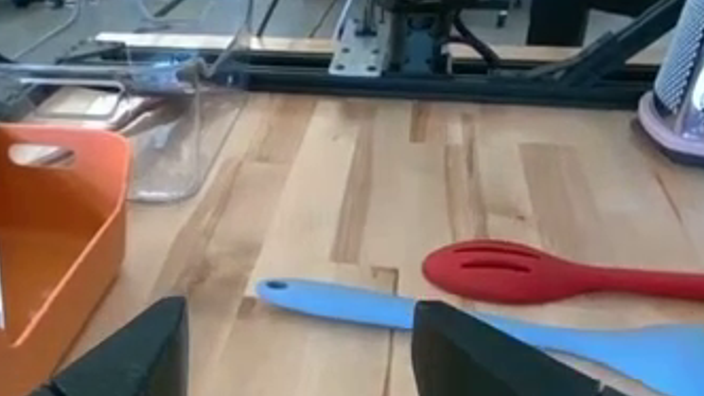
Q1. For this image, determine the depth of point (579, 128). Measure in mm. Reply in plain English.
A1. Seen from the camera, point (579, 128) lies at a depth of 620 millimeters.

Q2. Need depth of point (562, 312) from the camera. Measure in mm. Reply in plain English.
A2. In camera coordinates, point (562, 312) has a depth of 402 millimeters.

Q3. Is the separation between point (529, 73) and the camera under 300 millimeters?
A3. nope

